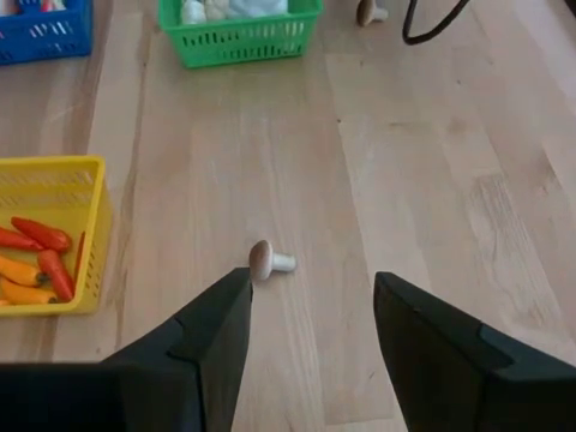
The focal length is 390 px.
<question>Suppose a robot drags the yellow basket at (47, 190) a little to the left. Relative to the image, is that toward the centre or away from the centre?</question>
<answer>away from the centre</answer>
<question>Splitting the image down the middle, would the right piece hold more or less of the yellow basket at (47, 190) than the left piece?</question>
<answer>less</answer>
